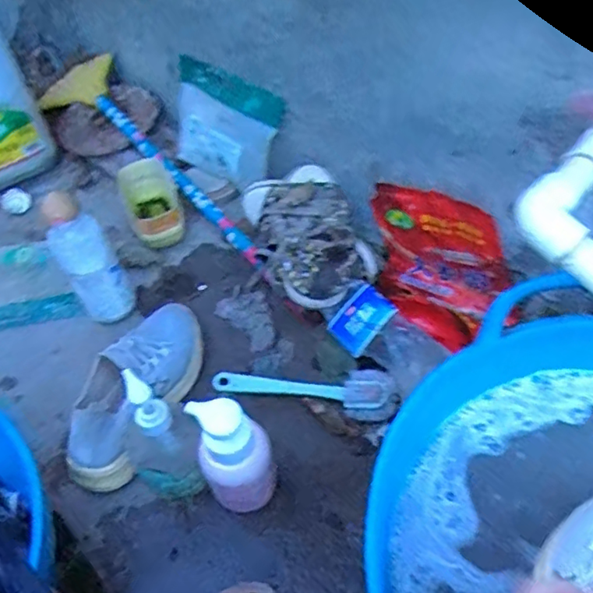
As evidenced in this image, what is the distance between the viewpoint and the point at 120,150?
1015 mm

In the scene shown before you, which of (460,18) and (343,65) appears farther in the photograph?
(343,65)

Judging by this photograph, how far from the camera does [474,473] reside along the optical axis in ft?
1.588

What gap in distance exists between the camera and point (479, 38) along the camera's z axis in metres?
0.532

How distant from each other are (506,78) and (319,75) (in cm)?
27.0

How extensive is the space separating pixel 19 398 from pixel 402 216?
528 mm

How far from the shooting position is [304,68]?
739 millimetres

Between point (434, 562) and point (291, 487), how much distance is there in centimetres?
20.2

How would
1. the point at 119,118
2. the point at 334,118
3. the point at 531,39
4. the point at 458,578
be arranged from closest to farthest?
the point at 458,578 → the point at 531,39 → the point at 334,118 → the point at 119,118

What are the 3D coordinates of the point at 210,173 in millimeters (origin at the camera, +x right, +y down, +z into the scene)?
(-137, -195, 906)

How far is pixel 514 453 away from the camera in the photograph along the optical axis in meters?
0.492

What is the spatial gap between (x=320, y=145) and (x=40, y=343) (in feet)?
1.527

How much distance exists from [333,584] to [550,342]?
0.990 feet

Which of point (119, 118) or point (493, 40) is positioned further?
point (119, 118)

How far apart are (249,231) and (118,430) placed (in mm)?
366

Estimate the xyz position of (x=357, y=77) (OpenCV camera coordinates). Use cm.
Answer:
(7.2, -26.1, 68.2)

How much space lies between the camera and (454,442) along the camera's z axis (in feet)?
1.650

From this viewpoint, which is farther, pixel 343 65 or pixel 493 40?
pixel 343 65

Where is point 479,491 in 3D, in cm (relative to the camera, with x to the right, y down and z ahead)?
(15.1, 16.1, 47.4)

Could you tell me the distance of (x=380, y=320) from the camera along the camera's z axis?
2.151 ft

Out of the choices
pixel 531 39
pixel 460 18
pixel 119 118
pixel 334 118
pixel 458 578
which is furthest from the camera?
pixel 119 118

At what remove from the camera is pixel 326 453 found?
0.621m

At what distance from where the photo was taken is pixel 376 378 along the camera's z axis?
2.115ft
